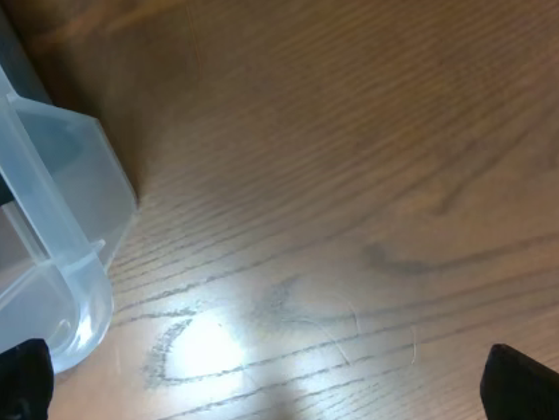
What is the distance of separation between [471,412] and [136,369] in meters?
0.24

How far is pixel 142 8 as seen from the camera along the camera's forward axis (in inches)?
9.64

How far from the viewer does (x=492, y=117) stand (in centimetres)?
27.2

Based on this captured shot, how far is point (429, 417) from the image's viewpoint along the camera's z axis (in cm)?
31.9

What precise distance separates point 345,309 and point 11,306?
0.22 meters

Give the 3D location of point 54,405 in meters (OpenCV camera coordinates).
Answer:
(-0.159, 0.138, 0.297)

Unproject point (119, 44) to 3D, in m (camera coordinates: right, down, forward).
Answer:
(-0.092, -0.095, 0.248)

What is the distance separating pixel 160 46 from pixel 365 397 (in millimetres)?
271

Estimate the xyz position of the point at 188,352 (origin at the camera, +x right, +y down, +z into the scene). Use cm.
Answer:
(-6.3, 9.8, 29.4)

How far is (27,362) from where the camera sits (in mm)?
84

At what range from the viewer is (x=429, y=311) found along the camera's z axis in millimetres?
300

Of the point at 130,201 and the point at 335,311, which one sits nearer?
the point at 130,201

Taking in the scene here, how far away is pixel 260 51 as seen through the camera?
0.26m

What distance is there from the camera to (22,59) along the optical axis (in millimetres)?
243

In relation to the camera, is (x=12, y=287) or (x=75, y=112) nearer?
(x=75, y=112)

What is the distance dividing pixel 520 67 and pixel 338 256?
0.523ft

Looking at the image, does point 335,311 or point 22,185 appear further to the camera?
point 335,311

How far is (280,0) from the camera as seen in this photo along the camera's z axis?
24.9cm

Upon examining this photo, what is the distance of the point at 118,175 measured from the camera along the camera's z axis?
0.26m

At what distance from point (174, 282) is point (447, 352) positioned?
196 millimetres

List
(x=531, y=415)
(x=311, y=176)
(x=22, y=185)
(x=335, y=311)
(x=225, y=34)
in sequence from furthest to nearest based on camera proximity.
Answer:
(x=335, y=311) → (x=311, y=176) → (x=225, y=34) → (x=22, y=185) → (x=531, y=415)

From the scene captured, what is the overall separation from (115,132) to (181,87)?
0.157 ft

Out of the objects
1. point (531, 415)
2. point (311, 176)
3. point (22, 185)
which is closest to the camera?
point (531, 415)
